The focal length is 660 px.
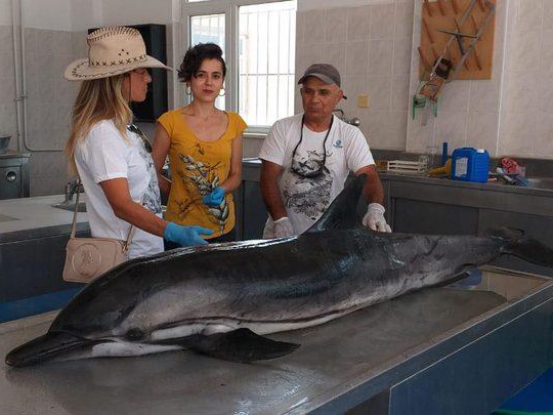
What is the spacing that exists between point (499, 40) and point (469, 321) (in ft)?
11.2

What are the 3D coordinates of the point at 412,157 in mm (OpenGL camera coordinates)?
(1135, 420, -5527)

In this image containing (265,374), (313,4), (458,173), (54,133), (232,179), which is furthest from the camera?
(54,133)

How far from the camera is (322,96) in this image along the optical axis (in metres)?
3.13

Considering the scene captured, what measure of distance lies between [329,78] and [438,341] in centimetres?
156

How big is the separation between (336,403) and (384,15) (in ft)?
15.4

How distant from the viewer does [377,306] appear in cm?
231

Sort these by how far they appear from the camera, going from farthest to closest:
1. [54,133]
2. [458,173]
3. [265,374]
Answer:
1. [54,133]
2. [458,173]
3. [265,374]

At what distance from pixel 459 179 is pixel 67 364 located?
11.9 feet

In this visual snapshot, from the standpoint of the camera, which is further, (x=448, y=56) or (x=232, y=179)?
(x=448, y=56)

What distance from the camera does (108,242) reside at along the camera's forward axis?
2321 millimetres

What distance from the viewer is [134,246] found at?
8.17ft

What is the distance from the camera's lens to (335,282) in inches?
85.8

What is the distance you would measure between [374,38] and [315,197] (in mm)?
2950

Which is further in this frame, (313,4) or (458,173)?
(313,4)

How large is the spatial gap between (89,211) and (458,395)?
144cm

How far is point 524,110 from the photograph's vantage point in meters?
5.01

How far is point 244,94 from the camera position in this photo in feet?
23.3

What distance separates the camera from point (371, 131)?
5.83 m

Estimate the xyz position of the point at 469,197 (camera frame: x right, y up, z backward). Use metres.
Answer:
(1.35, 0.07, -4.62)

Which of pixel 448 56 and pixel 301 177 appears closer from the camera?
pixel 301 177

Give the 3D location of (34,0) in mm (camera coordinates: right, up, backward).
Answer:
(-2861, 2444, -7843)

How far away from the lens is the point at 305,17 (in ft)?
20.3
